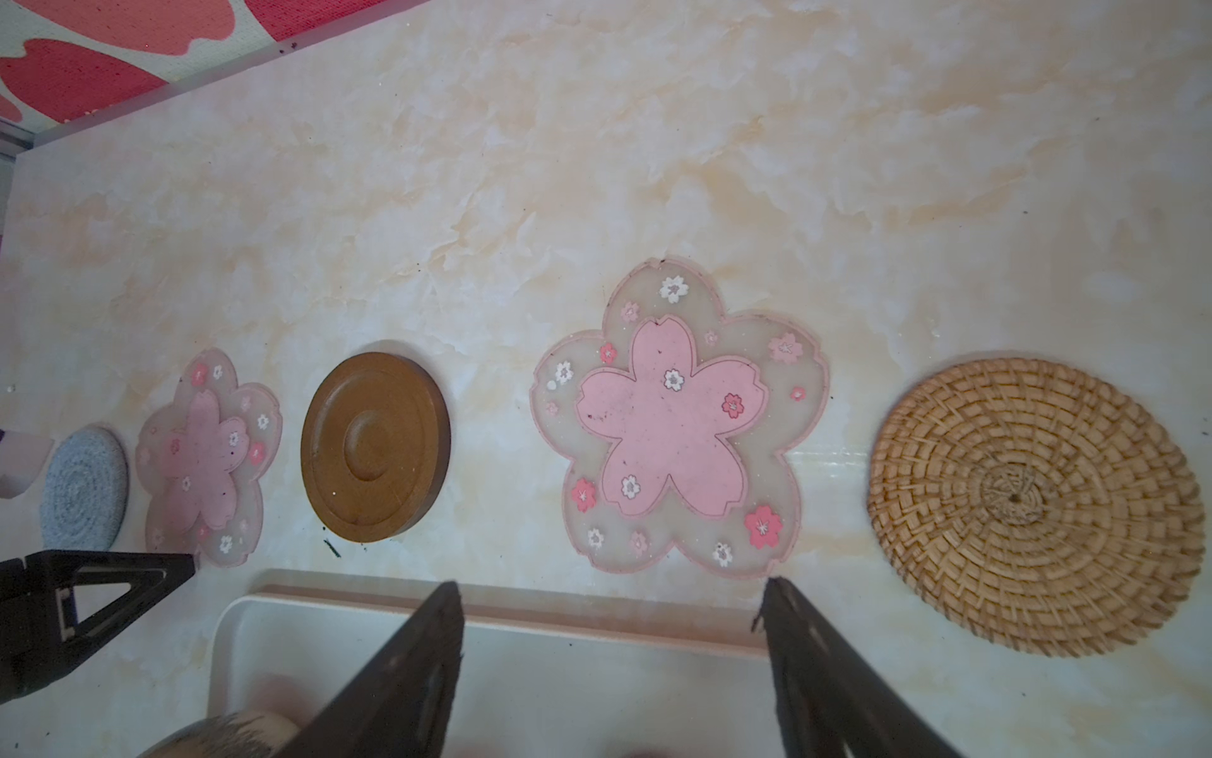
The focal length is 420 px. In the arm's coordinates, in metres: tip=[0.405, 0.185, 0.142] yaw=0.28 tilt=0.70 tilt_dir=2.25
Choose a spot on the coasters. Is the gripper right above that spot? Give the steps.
Coasters: at (676, 421)
Where the gripper would land: (685, 512)
Gap right in the image ≈ -0.003 m
Gap up in the image ≈ 0.043 m
Image right, in the arm's axes = (cos(yaw), sin(yaw)) = (cos(0.28), sin(0.28)) = (0.961, 0.276)
Image up, in the arm's axes = (-sin(yaw), cos(yaw)) = (-0.276, 0.961)
Move = gap right · image right + gap up · image up = -0.003 · (0.961, 0.276) + 0.043 · (-0.276, 0.961) = (-0.015, 0.040) m
Target = tip + move = (0.405, 0.185) + (-0.015, 0.040) = (0.390, 0.225) m
Length of the move = √((-0.015)² + 0.040²) = 0.043 m
Lined up (within 0.02 m)? 0.043 ≥ 0.02, so no
